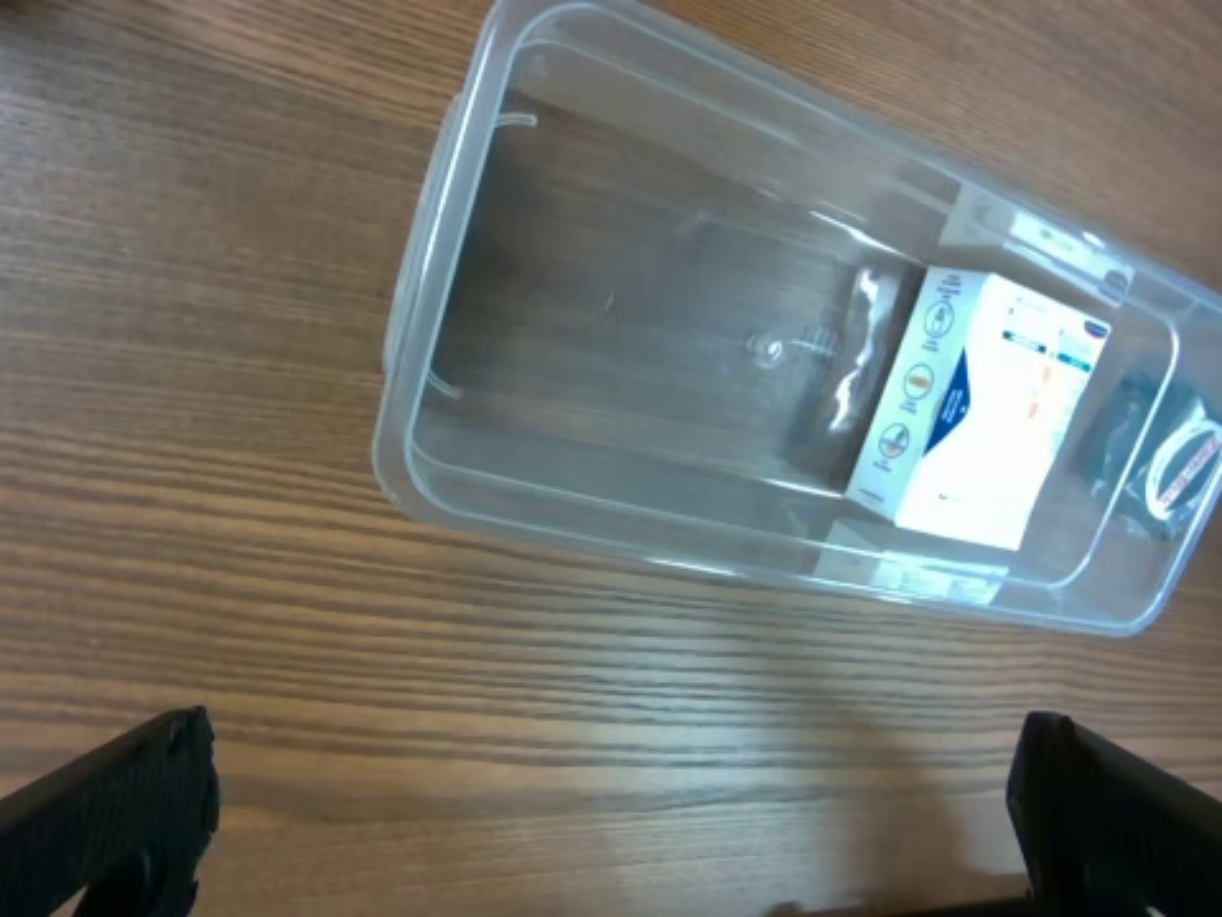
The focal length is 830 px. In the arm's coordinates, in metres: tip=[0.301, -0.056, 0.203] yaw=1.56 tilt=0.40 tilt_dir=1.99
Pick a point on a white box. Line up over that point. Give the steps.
White box: at (1004, 345)
Spot straight below the gripper: (394, 386)
Error right in the image ≈ 0.232 m
Error up in the image ≈ 0.011 m
Image right, in the arm's axes = (cos(yaw), sin(yaw)) = (cos(1.56), sin(1.56)) = (0.011, 1.000)
Image up, in the arm's axes = (-sin(yaw), cos(yaw)) = (-1.000, 0.011)
Move = error right × image right + error up × image up = 0.232 × (0.011, 1.000) + 0.011 × (-1.000, 0.011) = (-0.008, 0.232) m
Target = tip + move = (0.301, -0.056) + (-0.008, 0.232) = (0.293, 0.176) m
Distance to move = √((-0.008)² + 0.232²) = 0.232 m
Lined up already (within 0.02 m)? 0.232 ≥ 0.02, so no
